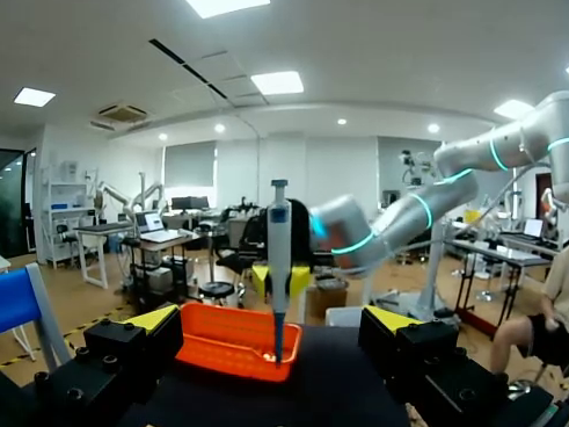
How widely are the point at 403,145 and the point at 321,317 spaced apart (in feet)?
14.553

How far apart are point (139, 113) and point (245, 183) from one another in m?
2.819

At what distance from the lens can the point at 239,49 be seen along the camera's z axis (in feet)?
6.753

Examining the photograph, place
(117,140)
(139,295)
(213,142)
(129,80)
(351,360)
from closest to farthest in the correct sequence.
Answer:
(351,360), (139,295), (129,80), (117,140), (213,142)

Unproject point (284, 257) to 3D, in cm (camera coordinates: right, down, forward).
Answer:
(0.0, 4.4, 24.5)

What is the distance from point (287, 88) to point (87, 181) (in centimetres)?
416.9

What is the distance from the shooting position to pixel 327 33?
5.831ft

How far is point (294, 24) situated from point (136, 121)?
3.566 meters

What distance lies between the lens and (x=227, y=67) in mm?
2432

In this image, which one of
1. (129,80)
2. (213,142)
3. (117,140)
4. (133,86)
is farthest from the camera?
(213,142)

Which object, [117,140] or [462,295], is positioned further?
[117,140]

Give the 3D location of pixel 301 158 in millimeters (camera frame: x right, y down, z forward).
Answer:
(382, -1187, 5221)

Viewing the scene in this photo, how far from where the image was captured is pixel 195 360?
0.428 metres

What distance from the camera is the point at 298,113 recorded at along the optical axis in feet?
12.729

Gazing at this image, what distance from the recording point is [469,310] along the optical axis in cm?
193.2

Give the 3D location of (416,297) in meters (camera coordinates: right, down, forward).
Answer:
(1.397, 0.865, 2.210)

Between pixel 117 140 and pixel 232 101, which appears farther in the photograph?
pixel 117 140

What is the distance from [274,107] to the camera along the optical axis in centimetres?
365.8

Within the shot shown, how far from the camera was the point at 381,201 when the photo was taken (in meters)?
5.103

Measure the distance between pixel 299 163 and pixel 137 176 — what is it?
155.19 inches

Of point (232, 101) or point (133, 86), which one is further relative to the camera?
point (232, 101)

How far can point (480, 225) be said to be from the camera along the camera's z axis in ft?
10.675

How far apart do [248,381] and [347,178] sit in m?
5.103
